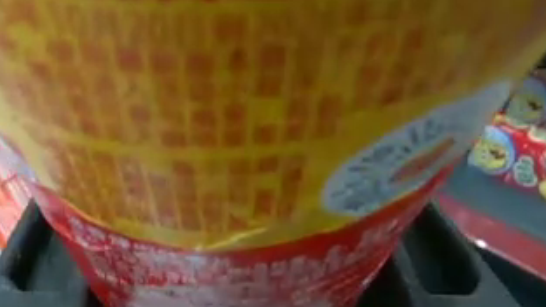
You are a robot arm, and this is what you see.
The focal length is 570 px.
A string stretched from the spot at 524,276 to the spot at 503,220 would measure 8.6 centimetres.
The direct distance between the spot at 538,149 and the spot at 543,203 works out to 8.5 centimetres.
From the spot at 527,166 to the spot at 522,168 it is 0.8 centimetres.
